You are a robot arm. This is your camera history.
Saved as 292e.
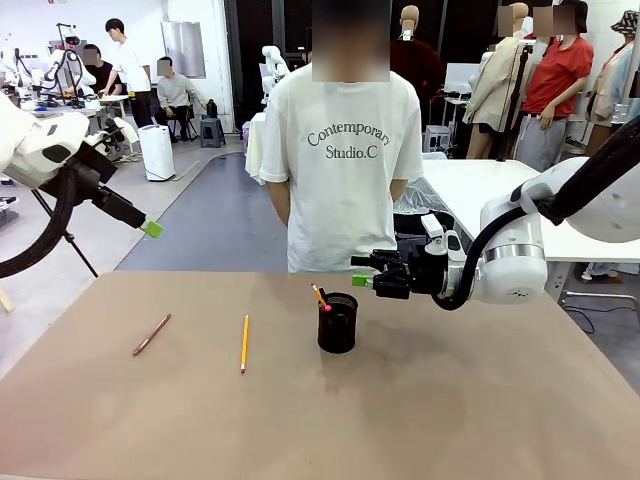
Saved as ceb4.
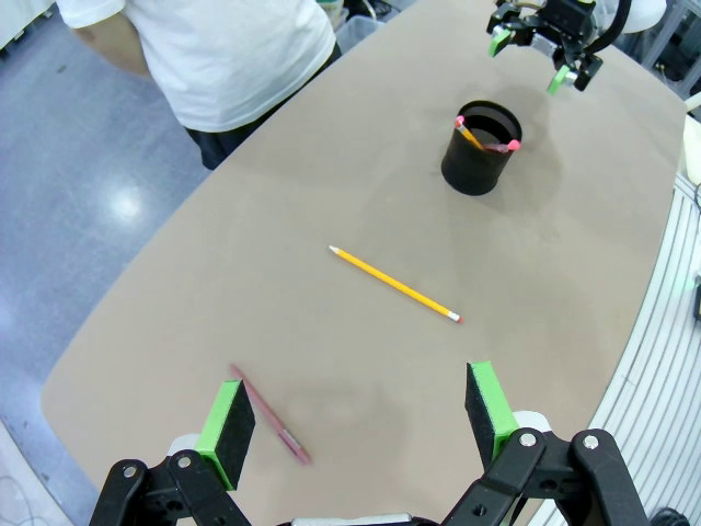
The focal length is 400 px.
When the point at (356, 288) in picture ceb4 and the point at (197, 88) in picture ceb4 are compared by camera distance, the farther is the point at (197, 88) in picture ceb4.
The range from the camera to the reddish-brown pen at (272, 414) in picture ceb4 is 425 mm.
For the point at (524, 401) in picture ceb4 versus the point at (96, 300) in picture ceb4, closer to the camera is the point at (524, 401) in picture ceb4.
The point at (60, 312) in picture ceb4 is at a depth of 1447 mm.
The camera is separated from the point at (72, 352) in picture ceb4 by 449 mm.
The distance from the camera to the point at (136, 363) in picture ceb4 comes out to 447 mm.
